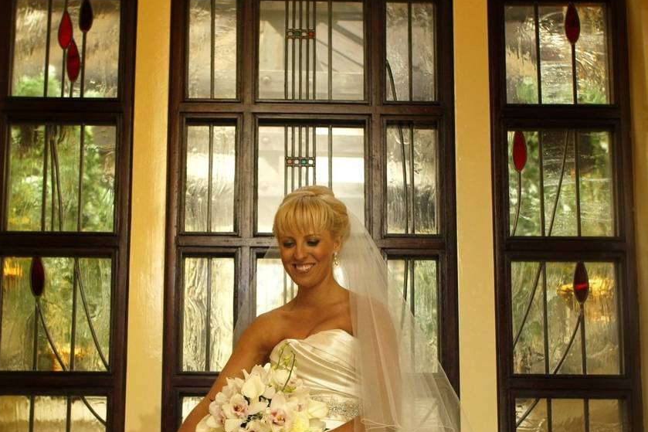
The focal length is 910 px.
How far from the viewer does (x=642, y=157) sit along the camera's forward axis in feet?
13.5

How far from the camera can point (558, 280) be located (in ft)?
13.7

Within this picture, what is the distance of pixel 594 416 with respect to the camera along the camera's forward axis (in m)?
4.10

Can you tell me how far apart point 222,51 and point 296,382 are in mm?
2056

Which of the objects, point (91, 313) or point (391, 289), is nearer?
point (391, 289)

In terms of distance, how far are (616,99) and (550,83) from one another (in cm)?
31

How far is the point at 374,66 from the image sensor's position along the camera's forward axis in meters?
4.25

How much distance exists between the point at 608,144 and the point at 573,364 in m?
1.04

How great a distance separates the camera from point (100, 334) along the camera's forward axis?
407cm

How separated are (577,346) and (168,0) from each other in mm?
2440

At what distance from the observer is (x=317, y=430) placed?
8.72 feet

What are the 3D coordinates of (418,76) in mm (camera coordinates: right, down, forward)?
(450, -662, 4326)

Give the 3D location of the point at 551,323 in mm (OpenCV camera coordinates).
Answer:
(1032, 486, 4150)

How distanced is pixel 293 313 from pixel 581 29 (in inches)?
82.2

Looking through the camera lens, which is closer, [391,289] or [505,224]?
[391,289]

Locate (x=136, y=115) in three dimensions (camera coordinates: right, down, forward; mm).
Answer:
(-845, -452, 4110)

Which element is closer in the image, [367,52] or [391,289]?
[391,289]

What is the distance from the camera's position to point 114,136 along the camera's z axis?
13.8 feet

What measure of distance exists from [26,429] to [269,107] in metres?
1.79

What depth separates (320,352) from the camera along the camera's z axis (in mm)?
3211

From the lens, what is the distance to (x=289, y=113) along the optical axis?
4.21 m
